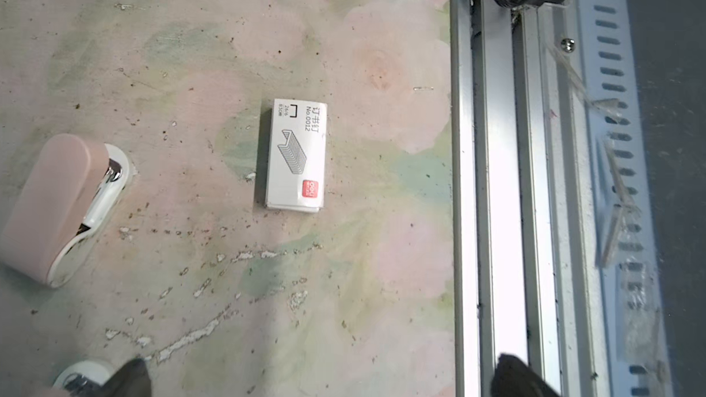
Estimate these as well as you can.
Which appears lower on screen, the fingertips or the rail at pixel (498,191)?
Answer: the fingertips
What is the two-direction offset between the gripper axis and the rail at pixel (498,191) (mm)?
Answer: right 113 mm; down 41 mm
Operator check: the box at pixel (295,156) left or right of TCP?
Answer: left
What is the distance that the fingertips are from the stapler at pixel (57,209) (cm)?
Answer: 13.3 cm
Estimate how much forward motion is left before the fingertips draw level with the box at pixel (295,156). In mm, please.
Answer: 122 mm
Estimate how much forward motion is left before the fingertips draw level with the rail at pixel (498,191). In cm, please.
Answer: 14.0 cm
